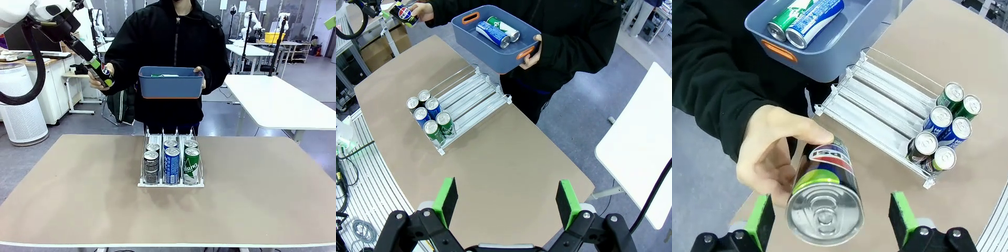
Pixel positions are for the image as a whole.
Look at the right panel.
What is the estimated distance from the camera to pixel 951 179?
0.53 m

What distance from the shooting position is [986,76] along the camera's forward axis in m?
0.63

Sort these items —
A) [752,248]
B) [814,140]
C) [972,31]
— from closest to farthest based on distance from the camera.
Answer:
[752,248] → [814,140] → [972,31]

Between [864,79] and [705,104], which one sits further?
[864,79]

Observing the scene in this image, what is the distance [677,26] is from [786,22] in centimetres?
22.2

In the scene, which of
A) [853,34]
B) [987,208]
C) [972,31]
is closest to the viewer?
[853,34]

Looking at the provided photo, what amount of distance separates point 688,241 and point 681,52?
1737 mm

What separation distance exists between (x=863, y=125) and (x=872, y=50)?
0.886ft

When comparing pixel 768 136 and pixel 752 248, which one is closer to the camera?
pixel 752 248

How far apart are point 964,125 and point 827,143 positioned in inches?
14.29

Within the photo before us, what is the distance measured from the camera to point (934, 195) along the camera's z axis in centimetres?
52.3

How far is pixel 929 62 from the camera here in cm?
66.2

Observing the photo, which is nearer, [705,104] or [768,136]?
[768,136]

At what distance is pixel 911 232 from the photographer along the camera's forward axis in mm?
100

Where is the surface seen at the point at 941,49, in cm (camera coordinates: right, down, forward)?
(35.3, -26.3, 67.6)

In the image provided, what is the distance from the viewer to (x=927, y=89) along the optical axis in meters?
0.63

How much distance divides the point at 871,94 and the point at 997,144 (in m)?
0.42

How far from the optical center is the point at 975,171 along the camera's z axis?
0.53 metres

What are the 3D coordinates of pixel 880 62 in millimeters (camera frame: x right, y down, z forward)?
(130, -204, 677)

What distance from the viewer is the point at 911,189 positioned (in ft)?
1.76

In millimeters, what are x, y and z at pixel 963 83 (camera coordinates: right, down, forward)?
(400, -137, 625)

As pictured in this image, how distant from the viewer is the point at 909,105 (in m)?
0.61

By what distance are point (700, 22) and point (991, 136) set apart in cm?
80.8
